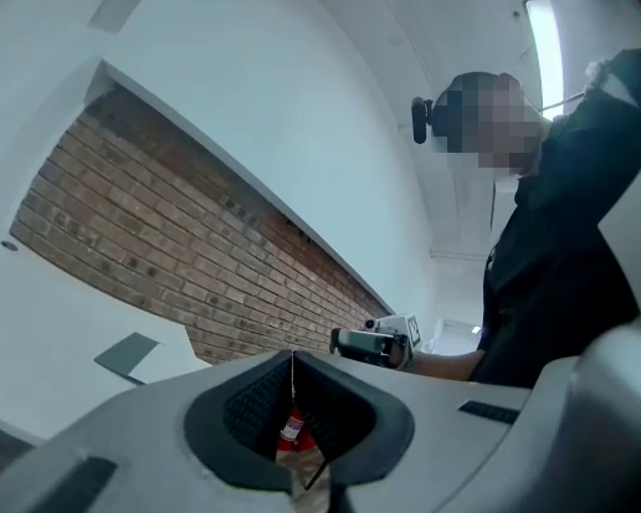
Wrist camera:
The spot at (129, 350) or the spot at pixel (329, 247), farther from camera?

the spot at pixel (329, 247)

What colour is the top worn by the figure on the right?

The top is black.

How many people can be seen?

One person

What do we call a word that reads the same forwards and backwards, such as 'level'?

A word that reads the same in both directions is called a palindrome.

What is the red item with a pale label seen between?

The dark gripper jaws

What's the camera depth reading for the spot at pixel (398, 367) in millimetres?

277mm

